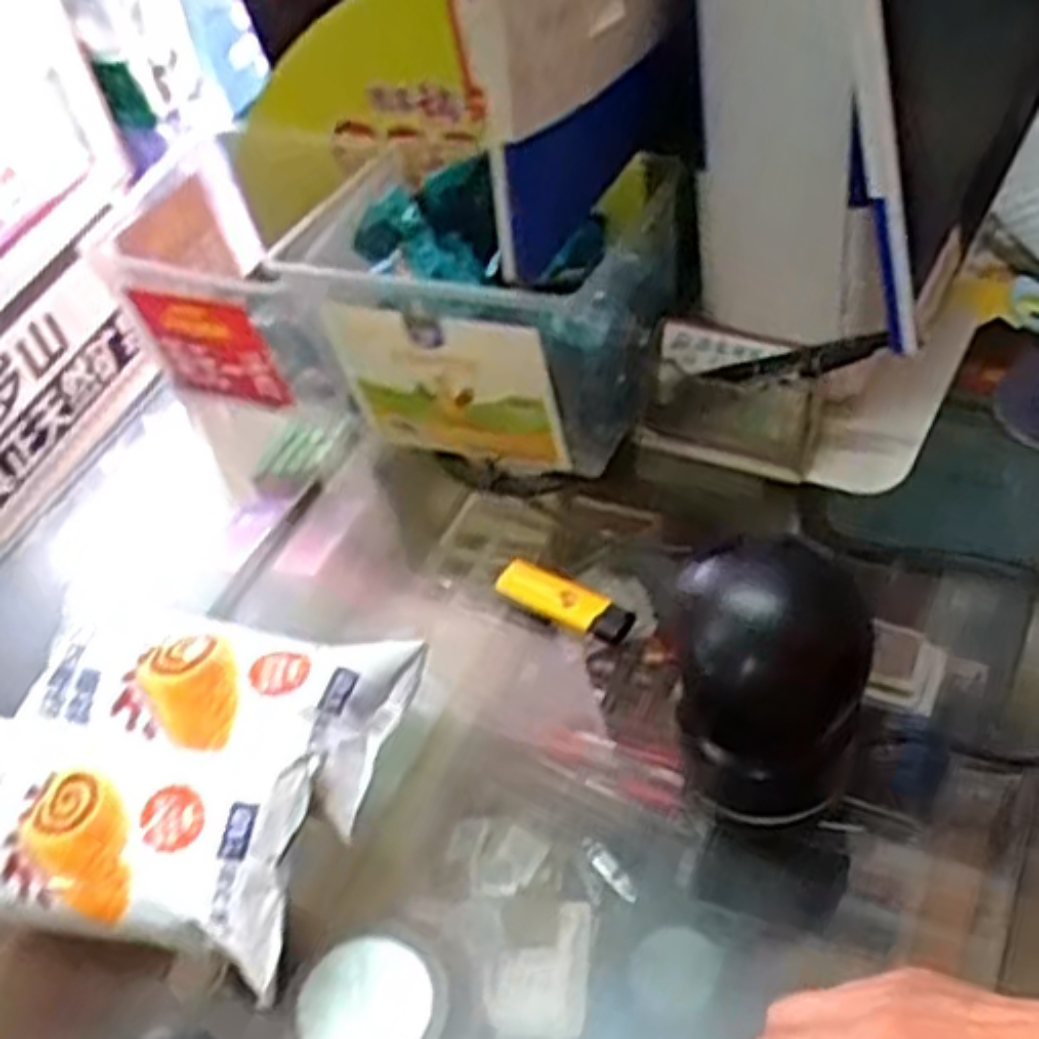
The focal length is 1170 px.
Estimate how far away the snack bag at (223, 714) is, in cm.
55.7
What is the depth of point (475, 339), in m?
0.631
